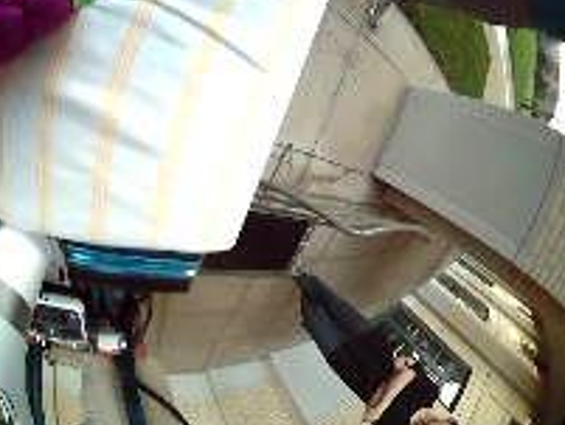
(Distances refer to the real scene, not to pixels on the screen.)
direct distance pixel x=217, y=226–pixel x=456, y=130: 61.5 inches.
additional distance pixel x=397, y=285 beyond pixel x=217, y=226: 136.1 inches.
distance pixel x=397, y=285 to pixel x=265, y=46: 174.4 inches.
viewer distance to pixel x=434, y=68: 55.0 inches.
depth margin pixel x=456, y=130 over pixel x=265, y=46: 36.5 inches.
